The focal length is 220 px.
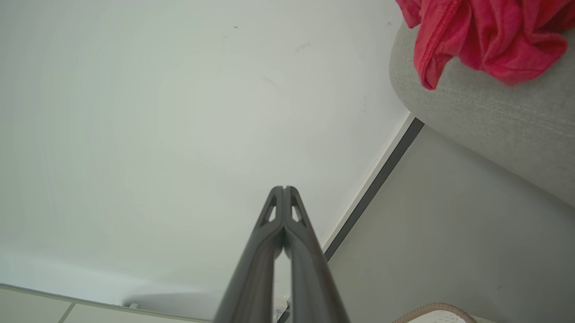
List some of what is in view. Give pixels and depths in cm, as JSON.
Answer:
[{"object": "red garment", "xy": [485, 36], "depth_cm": 13.9}]

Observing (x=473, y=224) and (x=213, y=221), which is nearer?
(x=473, y=224)

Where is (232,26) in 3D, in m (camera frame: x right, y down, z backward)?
(-0.122, -0.347, -0.492)

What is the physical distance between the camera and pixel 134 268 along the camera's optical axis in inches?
34.14

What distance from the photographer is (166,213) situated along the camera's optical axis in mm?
742

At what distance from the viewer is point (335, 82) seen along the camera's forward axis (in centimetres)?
56.9

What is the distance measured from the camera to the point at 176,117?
58.6 cm

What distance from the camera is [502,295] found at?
37.3cm

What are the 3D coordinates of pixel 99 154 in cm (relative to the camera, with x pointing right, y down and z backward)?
(-54.1, -7.2, -61.9)

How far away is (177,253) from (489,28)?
38.38 inches

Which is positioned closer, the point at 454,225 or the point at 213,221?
the point at 454,225

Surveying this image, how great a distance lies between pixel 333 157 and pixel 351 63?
0.851ft

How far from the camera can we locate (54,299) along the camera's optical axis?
0.727 metres

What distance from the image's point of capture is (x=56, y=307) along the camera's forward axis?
708 mm

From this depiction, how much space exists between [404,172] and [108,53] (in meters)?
0.853

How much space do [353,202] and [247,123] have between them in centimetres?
44.6

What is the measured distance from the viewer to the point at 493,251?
1.333 ft

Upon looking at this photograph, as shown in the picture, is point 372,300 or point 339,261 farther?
point 339,261
